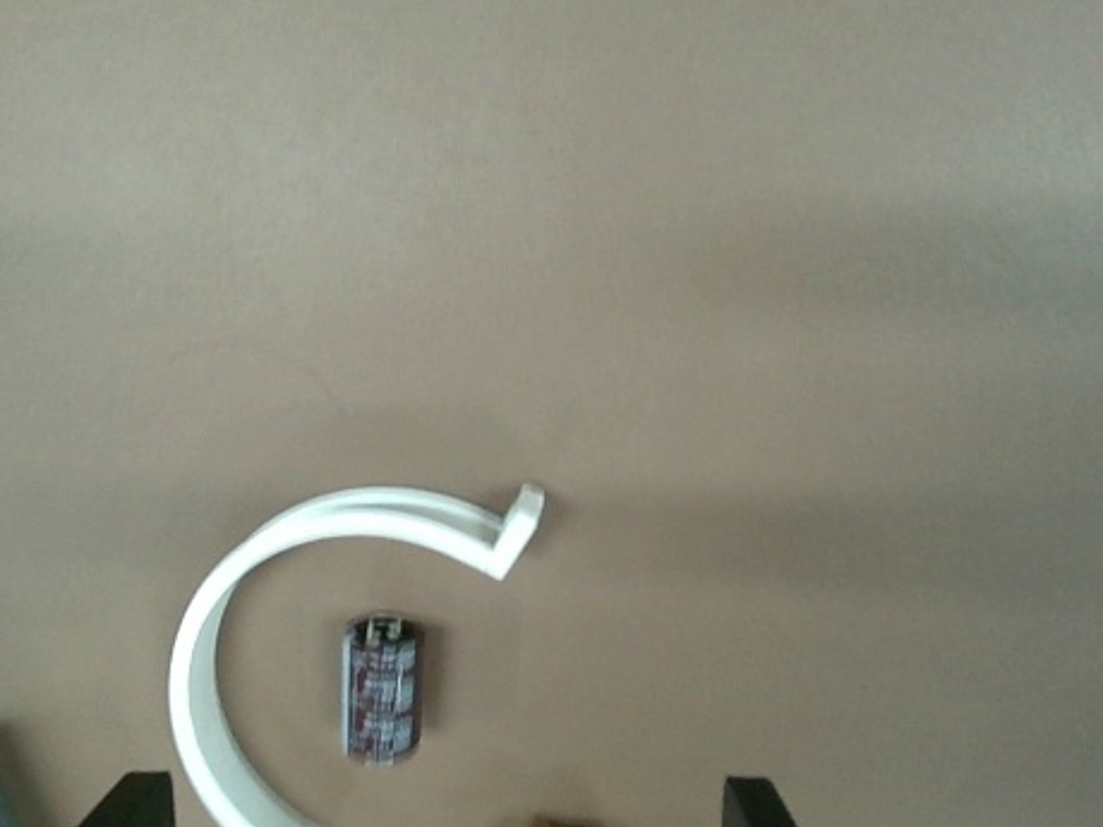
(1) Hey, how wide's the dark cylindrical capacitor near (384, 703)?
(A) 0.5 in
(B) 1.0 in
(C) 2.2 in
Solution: (B) 1.0 in
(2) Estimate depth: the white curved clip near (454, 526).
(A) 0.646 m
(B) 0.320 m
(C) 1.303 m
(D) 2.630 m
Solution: (B) 0.320 m
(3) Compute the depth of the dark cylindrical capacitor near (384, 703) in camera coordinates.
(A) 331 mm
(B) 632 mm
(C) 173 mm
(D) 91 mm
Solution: (A) 331 mm
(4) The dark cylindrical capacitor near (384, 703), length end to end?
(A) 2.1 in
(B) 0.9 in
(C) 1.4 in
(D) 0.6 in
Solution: (A) 2.1 in
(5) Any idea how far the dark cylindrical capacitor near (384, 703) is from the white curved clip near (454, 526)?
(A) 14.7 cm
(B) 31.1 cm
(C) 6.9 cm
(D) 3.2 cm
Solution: (C) 6.9 cm
